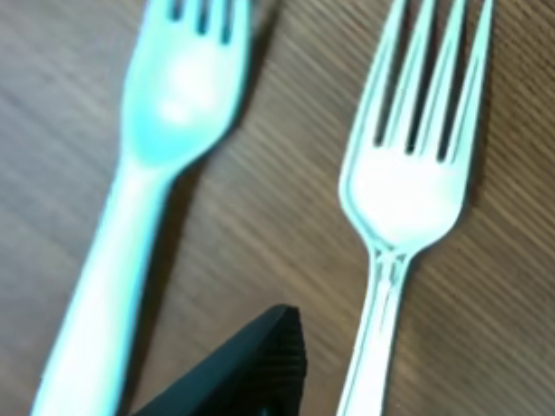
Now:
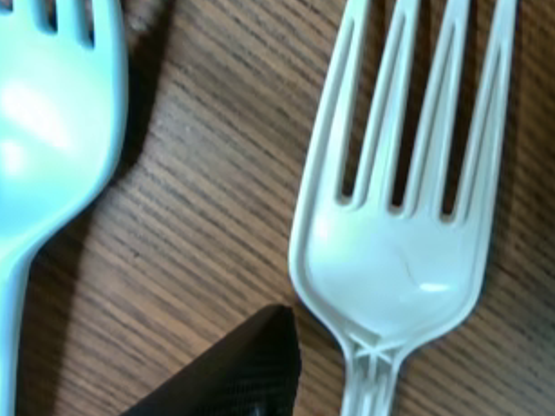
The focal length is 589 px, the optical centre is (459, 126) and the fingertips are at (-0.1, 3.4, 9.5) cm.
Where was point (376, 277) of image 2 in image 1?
[395, 200]
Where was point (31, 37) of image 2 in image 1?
[190, 36]
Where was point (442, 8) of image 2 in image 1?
[444, 29]
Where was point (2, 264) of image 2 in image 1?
[148, 189]
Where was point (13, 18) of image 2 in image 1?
[180, 24]
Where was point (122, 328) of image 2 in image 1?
[215, 242]
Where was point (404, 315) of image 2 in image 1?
[410, 232]
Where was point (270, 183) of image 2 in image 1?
[327, 141]
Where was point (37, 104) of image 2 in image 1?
[188, 80]
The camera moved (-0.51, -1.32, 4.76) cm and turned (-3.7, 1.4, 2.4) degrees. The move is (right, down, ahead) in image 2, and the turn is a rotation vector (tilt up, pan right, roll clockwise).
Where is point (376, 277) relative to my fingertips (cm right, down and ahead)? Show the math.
Same point in image 1: (395, 200)
Lens distortion: small
Corrected for the turn = (395, 200) rotated by (3.7, -1.4, -2.4) degrees = (383, 165)
Parallax in y = 165 - 277 = -112 px
Pixels from centre = 165 - 126 = 39 px
Depth = (focal length * move down - pixels from centre * move ahead) / parallax = (589 * (-1.32) - 39 * 4.76) / (-112) = (-777.48 - 185.64) / (-112) = -963.12 / (-112) = 8.6 cm
Right of the camera = (x - centre x) * depth / focal length = (376 - 459) * 8.6 / 589 = -1.2 cm
Down from the camera = (y - centre y) * depth / focal length = (277 - 126) * 8.6 / 589 = 2.2 cm
From the fingertips = (right, down, depth) - fingertips = (-1.2, 2.2, 8.6) - (-0.1, 3.4, 9.5) = (-1.1, -1.2, -0.9) cm
Would the fingertips close on that exact spot? maybe
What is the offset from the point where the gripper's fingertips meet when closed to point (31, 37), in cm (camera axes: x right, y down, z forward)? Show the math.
Same point in image 1: (190, 36)
Lens distortion: small
Corrected for the turn = (190, 36) rotated by (3.7, -1.4, -2.4) degrees = (165, 7)
Parallax in x = 165 - 31 = 134 px
Pixels from centre = 165 - 459 = -294 px
Depth = (focal length * move right - pixels from centre * move ahead) / parallax = (589 * (-0.51) - (-294) * 4.76) / 134 = (-300.39 - (-1399.44)) / 134 = 1099.05 / 134 = 8.2 cm
Right of the camera = (x - centre x) * depth / focal length = (31 - 459) * 8.2 / 589 = -6.0 cm
Down from the camera = (y - centre y) * depth / focal length = (37 - 126) * 8.2 / 589 = -1.2 cm
From the fingertips = (right, down, depth) - fingertips = (-6.0, -1.2, 8.2) - (-0.1, 3.4, 9.5) = (-5.9, -4.6, -1.3) cm
Would the fingertips close on that exact spot? no
